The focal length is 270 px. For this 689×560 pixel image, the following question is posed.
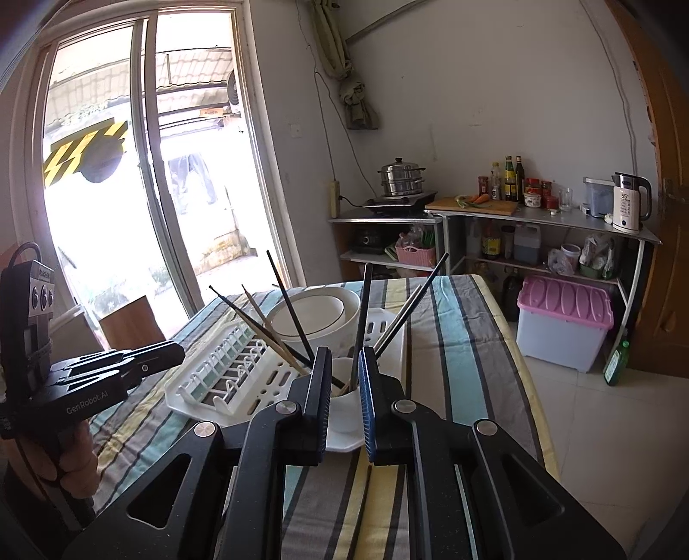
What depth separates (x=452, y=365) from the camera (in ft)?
1.14

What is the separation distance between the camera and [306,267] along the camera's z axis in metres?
1.60

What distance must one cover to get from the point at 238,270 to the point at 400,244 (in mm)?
2297

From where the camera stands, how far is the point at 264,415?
72 mm

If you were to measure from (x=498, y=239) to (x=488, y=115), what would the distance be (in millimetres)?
735

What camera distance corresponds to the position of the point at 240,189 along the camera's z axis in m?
3.00

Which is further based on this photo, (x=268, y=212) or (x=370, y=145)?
(x=370, y=145)

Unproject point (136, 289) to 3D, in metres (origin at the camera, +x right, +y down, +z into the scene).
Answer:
(-1.026, 0.001, 1.029)

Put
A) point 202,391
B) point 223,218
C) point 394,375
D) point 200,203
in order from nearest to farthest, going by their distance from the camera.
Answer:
point 394,375, point 202,391, point 200,203, point 223,218

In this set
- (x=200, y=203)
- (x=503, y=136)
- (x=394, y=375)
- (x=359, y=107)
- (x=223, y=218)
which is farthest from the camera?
(x=223, y=218)

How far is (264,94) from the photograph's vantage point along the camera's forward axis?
1.13m

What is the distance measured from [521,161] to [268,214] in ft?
4.93

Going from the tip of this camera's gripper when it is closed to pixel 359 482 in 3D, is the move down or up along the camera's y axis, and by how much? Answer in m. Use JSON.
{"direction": "down", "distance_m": 0.161}

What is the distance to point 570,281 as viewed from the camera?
1019 millimetres

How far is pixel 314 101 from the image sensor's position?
52.69 inches

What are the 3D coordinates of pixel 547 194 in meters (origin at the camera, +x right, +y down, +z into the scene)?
(1.087, -0.500, 1.027)

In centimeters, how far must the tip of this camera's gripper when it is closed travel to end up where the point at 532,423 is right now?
26.4

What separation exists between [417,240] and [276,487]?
4.620 feet

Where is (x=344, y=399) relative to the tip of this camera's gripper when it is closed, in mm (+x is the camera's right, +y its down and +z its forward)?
(1, 75, 122)

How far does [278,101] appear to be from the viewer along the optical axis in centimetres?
120.0

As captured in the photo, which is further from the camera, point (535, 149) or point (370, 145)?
point (370, 145)

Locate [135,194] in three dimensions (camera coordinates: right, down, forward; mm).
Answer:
(-999, -459, 926)

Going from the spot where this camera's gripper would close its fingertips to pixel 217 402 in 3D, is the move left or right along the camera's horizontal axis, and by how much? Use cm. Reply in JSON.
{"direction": "left", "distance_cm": 17.5}

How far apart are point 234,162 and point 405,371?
3.26 meters

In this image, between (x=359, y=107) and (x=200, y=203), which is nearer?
(x=359, y=107)

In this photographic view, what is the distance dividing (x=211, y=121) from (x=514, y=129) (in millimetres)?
3175

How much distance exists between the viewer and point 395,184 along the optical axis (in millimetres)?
1392
